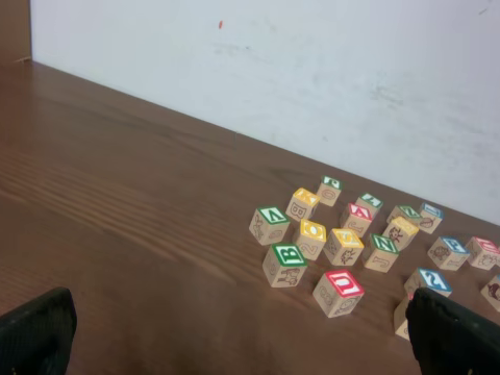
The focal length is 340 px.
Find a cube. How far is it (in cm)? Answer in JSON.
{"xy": [339, 291], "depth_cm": 30.8}
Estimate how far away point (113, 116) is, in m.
0.547
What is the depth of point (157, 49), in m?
0.588
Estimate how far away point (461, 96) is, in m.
0.519
